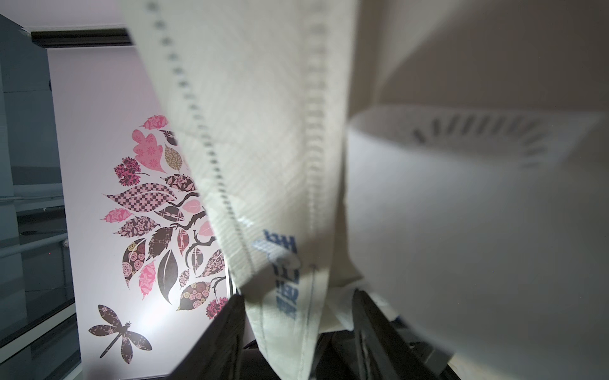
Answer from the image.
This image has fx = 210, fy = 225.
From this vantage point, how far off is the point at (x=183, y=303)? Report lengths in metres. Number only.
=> 0.698
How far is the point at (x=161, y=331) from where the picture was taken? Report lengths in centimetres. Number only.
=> 69.3
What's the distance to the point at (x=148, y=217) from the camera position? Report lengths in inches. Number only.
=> 26.6
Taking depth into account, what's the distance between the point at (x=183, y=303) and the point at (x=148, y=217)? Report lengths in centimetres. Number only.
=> 28.5
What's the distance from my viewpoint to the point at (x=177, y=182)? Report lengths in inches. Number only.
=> 26.8
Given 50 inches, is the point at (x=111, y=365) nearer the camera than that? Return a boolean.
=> True
